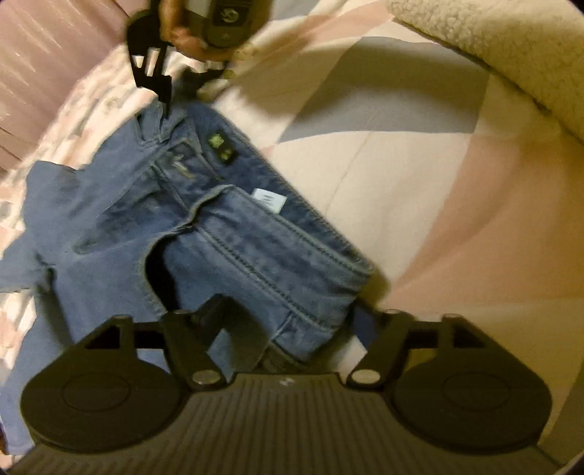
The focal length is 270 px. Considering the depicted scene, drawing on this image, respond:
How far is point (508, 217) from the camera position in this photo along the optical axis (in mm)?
108

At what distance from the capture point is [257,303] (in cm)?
13.0

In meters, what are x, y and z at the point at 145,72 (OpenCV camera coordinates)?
(-0.139, -0.158, 0.207)

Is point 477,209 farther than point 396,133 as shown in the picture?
No

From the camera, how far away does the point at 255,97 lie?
205 mm

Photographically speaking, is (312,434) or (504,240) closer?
(312,434)

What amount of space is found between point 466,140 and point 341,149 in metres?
0.078

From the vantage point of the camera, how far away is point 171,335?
7.9cm

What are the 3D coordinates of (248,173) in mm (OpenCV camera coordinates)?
(-24, -38, 168)

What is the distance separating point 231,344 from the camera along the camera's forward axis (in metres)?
0.130

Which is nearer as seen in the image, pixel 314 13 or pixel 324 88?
pixel 324 88

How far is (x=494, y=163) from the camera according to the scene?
0.118 m

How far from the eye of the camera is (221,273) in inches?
5.58

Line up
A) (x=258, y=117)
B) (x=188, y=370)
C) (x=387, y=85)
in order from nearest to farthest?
(x=188, y=370)
(x=387, y=85)
(x=258, y=117)

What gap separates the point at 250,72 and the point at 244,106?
5.8 centimetres

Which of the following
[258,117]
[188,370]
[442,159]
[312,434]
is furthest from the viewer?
[258,117]

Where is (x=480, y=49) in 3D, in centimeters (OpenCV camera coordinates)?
(14.8, -14.0, 13.1)

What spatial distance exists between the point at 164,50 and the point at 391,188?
23.2 cm

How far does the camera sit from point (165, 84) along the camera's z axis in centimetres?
22.1

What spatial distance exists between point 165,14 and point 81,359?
0.247 m

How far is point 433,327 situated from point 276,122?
0.161 metres

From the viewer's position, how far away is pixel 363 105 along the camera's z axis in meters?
0.159

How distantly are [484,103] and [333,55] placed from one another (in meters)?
0.127
